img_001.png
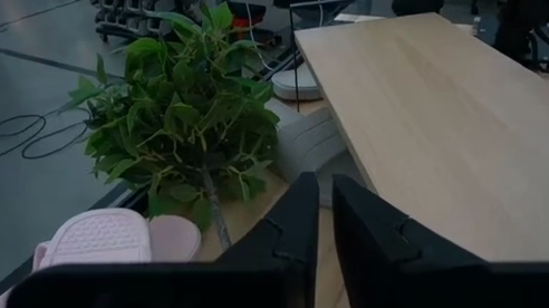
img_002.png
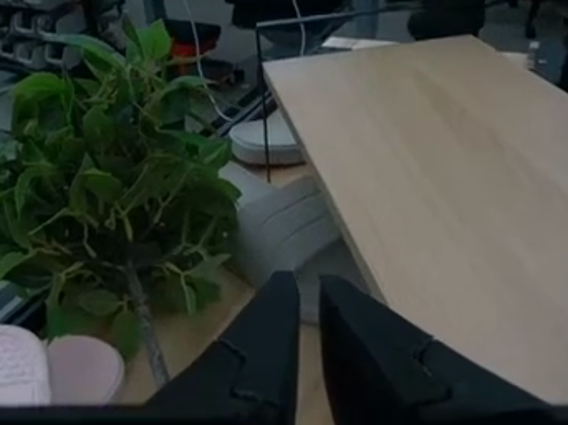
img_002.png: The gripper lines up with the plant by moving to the left.
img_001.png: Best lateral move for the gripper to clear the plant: right.
